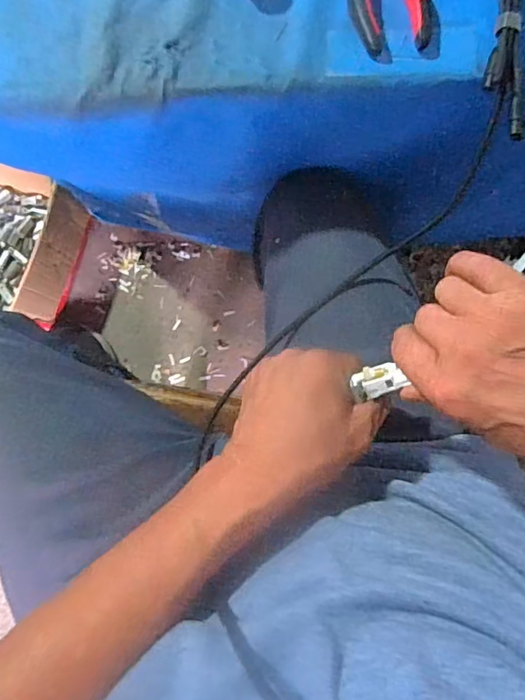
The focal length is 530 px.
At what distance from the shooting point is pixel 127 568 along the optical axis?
0.309 metres

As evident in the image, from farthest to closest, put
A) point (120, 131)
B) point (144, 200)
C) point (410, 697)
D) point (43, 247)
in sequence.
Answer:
point (43, 247)
point (144, 200)
point (120, 131)
point (410, 697)

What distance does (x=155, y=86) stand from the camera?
37.8 cm

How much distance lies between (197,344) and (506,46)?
740 mm

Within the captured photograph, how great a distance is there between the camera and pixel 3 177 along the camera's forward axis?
102.3 centimetres

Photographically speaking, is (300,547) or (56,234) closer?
(300,547)

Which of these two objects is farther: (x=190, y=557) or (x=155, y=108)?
(x=155, y=108)

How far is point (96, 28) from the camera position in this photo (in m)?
0.383

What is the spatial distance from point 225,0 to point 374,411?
331 millimetres

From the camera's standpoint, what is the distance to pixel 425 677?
26.8 cm

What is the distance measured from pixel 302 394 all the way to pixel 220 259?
714 millimetres

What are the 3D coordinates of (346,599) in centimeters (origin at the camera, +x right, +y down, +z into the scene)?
(4.4, 12.6, 29.3)

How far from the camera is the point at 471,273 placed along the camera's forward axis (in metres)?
0.285

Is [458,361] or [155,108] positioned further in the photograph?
[155,108]

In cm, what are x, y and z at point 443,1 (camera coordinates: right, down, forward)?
(14.6, -28.2, 38.7)

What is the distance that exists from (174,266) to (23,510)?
643mm

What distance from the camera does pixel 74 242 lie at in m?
0.925

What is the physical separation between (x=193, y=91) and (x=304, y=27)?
3.96 inches

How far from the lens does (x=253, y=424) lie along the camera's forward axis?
13.29 inches

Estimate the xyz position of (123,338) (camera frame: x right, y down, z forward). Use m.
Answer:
(-0.266, -0.029, 1.012)

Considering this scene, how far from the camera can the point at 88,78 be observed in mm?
379

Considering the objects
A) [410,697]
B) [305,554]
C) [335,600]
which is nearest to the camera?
[410,697]

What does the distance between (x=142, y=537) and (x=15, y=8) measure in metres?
0.410
